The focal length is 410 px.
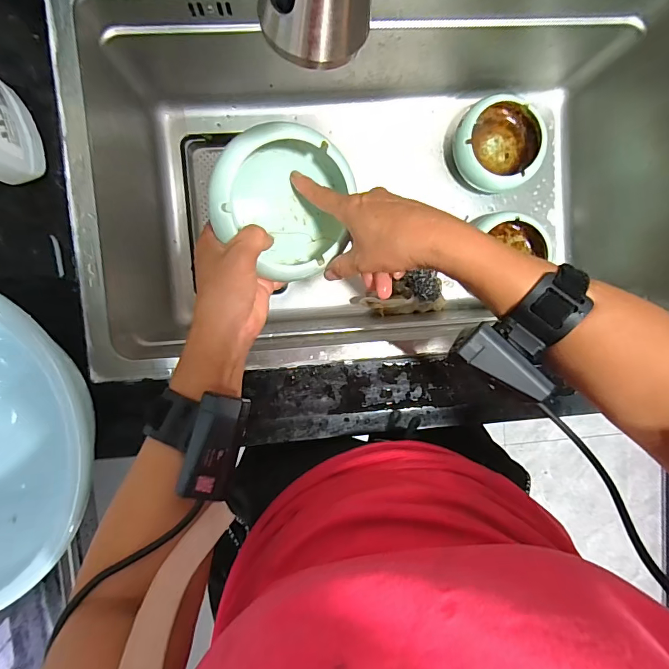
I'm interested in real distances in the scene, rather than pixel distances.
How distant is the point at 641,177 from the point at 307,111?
0.461 meters

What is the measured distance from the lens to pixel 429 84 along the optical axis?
0.592 m

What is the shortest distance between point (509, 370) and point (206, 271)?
0.239 metres

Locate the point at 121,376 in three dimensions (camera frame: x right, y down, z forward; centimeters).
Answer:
(-21.9, 4.3, 42.0)

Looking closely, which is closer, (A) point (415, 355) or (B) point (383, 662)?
(B) point (383, 662)

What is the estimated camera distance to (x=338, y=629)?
0.585 feet

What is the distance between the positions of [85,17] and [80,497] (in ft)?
1.506

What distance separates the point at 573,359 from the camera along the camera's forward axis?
0.888 feet

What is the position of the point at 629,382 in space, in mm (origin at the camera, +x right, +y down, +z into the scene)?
(182, 30, 252)

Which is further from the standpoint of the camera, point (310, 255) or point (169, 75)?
point (169, 75)

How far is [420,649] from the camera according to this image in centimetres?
17.3

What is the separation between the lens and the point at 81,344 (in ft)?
1.363

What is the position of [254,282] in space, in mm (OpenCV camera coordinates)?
(-64, -41, 327)

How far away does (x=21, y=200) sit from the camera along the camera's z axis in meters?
0.407

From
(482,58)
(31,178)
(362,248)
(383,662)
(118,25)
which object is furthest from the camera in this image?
(482,58)

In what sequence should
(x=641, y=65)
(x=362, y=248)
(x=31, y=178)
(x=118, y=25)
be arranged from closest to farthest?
(x=362, y=248), (x=31, y=178), (x=118, y=25), (x=641, y=65)

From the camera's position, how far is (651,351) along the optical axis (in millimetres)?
249

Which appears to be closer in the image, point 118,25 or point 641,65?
point 118,25

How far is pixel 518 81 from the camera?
0.606 m

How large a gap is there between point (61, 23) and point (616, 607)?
1.981ft

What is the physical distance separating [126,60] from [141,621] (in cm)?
57.3

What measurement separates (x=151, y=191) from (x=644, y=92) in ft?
2.104

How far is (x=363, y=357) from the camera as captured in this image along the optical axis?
1.453 ft
